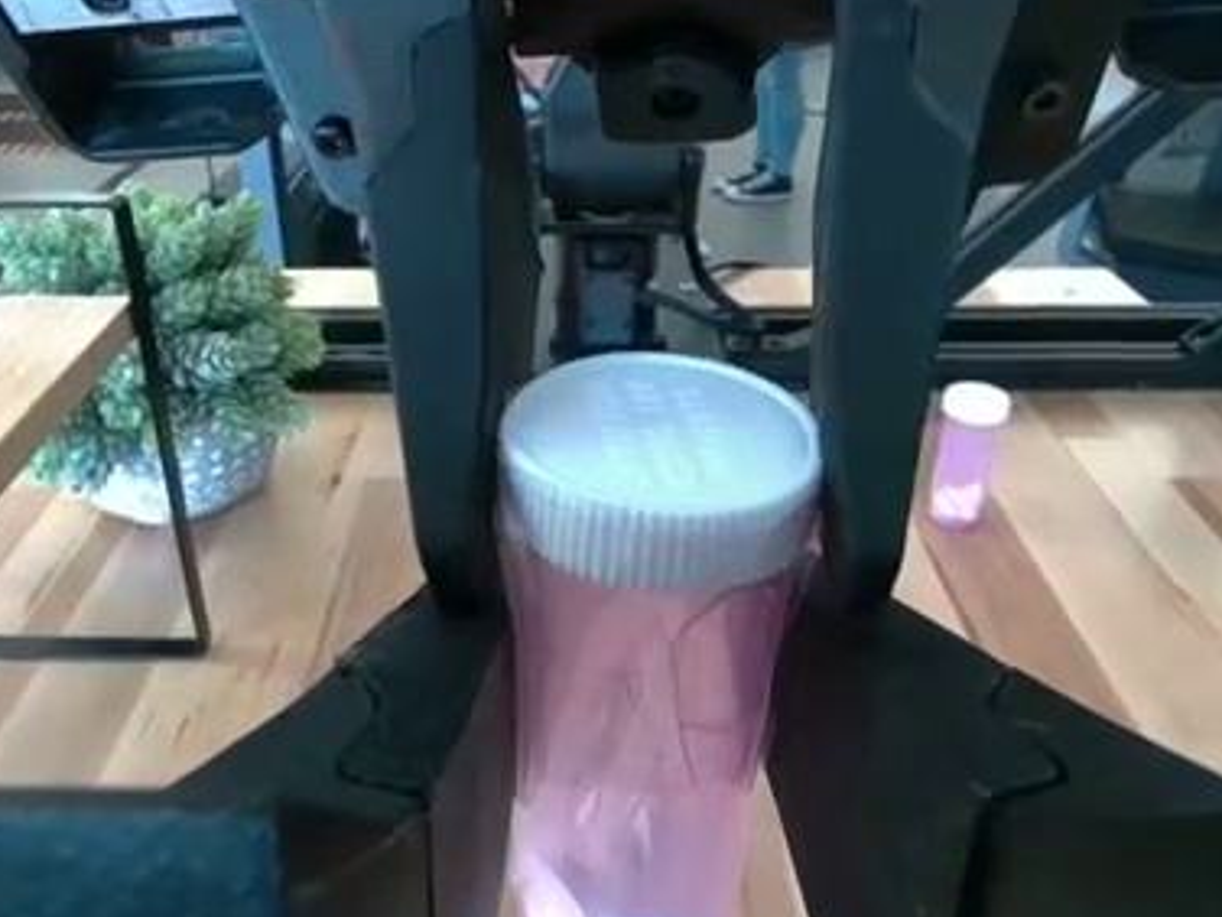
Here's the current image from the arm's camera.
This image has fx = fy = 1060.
**Question:** Suppose the camera faces due south. Is the pink bottle located at (973,404) on the east or west side of the white cap located at (661,463)?
**Answer:** west

**Question:** Were the two exactly the same model, which would appear bigger in this gripper's view, the white cap located at (661,463) or the pink bottle located at (973,404)?
**Answer:** the white cap

**Question:** If the pink bottle located at (973,404) is ranked as less distant from the camera than the white cap located at (661,463), is that ranking wrong or correct?
**Answer:** wrong

**Question:** From the camera's angle, does the pink bottle located at (973,404) head right if it's pushed away from the white cap located at (661,463)?
**Answer:** yes

